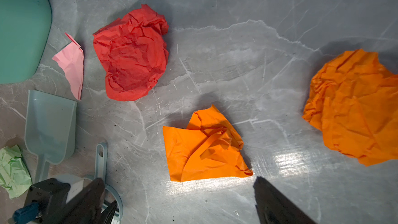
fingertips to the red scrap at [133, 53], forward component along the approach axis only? Around 14.5 cm
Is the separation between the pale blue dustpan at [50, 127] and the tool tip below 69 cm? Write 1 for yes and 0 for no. 1
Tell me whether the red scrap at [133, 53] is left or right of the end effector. Left
